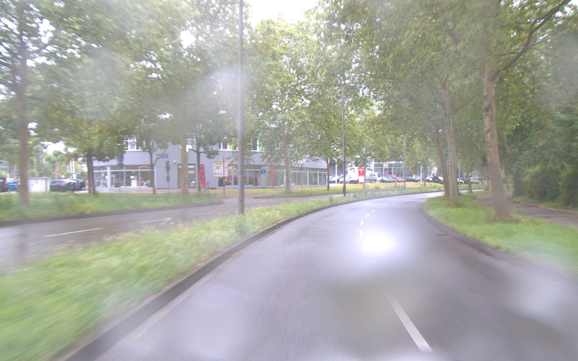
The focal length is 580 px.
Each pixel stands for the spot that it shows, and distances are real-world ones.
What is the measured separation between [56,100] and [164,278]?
19357mm

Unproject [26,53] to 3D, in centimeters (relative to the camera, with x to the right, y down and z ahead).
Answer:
(-999, -461, 2275)

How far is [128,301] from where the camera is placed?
6608 millimetres

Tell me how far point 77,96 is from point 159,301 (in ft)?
75.9

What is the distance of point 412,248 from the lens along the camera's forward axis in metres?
14.7

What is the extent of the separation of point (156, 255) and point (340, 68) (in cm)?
2596

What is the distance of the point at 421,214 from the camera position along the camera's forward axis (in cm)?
3300

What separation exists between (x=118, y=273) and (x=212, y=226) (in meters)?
8.34

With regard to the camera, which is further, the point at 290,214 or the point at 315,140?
the point at 315,140

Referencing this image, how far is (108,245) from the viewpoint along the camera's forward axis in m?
10.3

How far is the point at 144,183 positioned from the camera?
77542 mm

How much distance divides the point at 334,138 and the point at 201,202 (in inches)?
1680

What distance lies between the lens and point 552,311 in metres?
7.54

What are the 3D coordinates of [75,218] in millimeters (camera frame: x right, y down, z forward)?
(-8515, 1469, 23699)

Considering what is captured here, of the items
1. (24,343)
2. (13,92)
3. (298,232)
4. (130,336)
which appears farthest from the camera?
(13,92)

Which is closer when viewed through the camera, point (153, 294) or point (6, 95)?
point (153, 294)

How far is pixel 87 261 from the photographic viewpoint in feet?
29.2

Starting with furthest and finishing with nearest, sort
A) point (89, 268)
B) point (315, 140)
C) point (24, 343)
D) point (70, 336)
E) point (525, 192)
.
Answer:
point (315, 140) > point (525, 192) > point (89, 268) > point (70, 336) > point (24, 343)

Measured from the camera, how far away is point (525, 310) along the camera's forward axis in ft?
24.7

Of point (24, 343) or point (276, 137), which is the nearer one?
point (24, 343)

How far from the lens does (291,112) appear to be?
60.4 m

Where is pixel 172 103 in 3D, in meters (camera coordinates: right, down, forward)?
(-7.41, -4.65, 37.52)

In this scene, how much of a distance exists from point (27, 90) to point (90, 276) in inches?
755
